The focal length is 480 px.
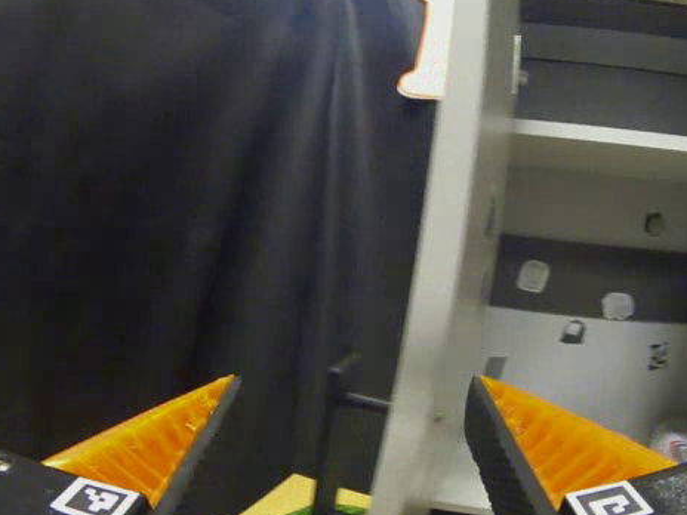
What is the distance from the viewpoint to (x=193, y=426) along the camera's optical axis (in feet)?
0.401

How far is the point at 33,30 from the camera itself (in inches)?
14.90

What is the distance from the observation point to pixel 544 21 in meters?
0.410

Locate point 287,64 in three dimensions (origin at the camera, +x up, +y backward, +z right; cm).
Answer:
(40.0, -79.9, -10.7)

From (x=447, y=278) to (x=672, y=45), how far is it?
20.44 inches

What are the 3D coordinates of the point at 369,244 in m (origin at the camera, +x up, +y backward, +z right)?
(0.024, -0.827, 0.045)

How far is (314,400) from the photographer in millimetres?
870

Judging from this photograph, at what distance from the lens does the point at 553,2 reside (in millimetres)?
358

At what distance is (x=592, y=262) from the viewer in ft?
1.973

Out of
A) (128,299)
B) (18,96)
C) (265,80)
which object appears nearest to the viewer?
(18,96)

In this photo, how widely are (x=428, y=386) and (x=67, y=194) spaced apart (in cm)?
50.5

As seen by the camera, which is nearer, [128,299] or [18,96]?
[18,96]

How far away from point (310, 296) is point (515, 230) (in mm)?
392

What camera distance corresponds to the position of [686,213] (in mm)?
542

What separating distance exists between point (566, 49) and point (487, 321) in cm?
45.1

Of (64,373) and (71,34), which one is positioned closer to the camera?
(71,34)

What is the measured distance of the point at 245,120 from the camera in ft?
2.429

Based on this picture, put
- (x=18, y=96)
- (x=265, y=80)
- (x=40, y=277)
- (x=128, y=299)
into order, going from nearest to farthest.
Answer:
(x=18, y=96), (x=40, y=277), (x=128, y=299), (x=265, y=80)

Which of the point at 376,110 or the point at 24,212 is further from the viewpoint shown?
the point at 376,110

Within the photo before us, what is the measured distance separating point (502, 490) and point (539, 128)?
365mm

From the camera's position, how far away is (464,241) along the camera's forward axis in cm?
15.0

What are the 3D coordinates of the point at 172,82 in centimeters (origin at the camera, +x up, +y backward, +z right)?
(27.1, -59.4, -24.7)

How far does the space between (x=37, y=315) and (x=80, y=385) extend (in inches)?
5.46
